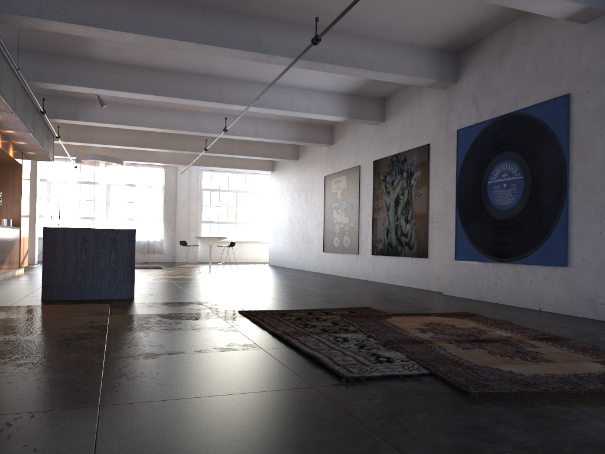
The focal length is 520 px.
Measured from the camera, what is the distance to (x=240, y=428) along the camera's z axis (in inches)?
88.5

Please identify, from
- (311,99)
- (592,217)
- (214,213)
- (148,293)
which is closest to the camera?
(592,217)

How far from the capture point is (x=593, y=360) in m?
3.60

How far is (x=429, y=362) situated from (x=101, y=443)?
208cm

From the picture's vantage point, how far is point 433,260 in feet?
31.0

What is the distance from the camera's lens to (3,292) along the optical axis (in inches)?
303

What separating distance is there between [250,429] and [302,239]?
14.0m

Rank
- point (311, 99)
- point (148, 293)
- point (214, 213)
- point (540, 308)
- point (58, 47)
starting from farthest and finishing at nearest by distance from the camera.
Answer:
1. point (214, 213)
2. point (311, 99)
3. point (58, 47)
4. point (148, 293)
5. point (540, 308)

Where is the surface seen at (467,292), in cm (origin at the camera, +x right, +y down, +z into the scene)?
(223, 85, 816)

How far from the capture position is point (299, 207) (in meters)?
16.5

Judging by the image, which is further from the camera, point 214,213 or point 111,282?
point 214,213

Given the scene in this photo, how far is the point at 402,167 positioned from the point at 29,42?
6.90m

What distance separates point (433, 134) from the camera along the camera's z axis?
9.53 metres

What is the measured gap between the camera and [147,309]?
241 inches

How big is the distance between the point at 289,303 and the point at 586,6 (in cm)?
494

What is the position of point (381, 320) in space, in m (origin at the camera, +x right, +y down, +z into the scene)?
(0.58, 0.84, 5.34)

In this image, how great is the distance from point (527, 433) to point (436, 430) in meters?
0.39

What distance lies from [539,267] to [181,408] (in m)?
5.52

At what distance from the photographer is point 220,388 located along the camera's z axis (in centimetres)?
288

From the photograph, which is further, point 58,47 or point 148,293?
point 58,47

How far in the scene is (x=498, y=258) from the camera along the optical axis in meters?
7.50

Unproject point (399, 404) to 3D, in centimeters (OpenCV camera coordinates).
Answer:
(37, 84, 263)

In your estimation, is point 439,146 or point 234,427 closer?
point 234,427
